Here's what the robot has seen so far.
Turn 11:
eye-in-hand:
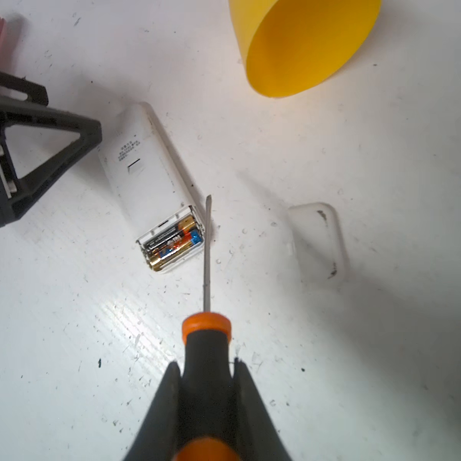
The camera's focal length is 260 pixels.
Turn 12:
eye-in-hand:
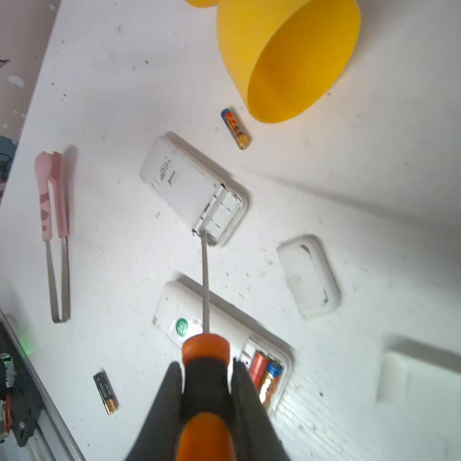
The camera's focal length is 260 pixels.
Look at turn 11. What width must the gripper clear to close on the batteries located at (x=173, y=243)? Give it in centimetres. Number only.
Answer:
2.0
